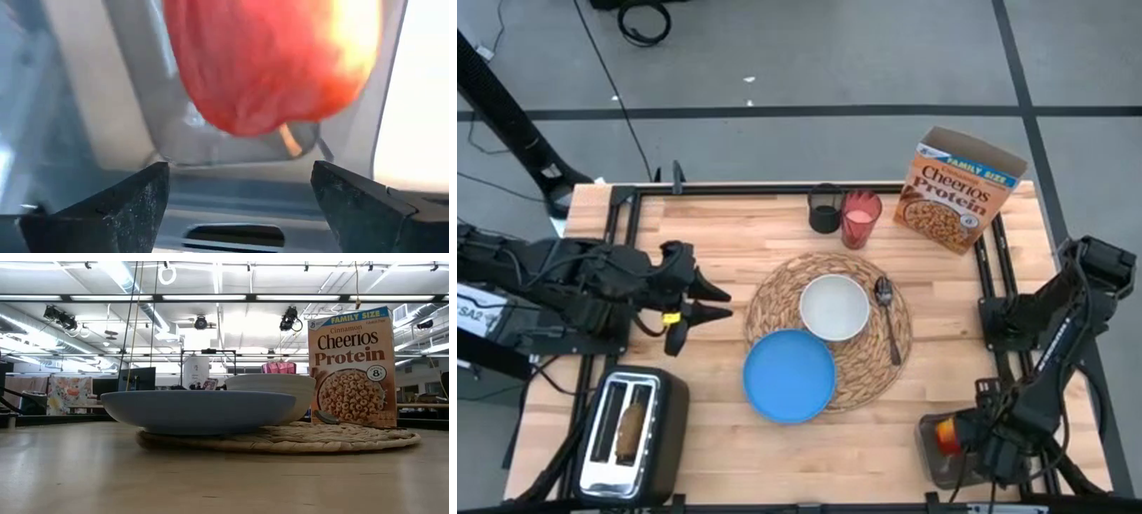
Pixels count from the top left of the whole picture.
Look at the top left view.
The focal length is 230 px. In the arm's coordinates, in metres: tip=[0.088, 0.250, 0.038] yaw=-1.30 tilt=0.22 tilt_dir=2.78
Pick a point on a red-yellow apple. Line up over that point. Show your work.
Red-yellow apple: pixel (270, 59)
Where the gripper would land: (248, 122)
Gap right in the picture ≈ 0.007 m
Gap up in the picture ≈ 0.052 m
Picture right, in the arm's axes = (cos(yaw), sin(yaw)) = (cos(-1.30), sin(-1.30)) = (0.267, -0.964)
Picture up, in the arm's axes = (-sin(yaw), cos(yaw)) = (0.964, 0.267)
Move = gap right × picture right + gap up × picture up = 0.007 × (0.267, -0.964) + 0.052 × (0.964, 0.267) = (0.052, 0.007) m
Goal = tip + move = (0.088, 0.250) + (0.052, 0.007) = (0.140, 0.257) m
Length of the move = √(0.052² + 0.007²) = 0.052 m
Lined up before the move (within 0.02 m)? 0.052 ≥ 0.02, so no
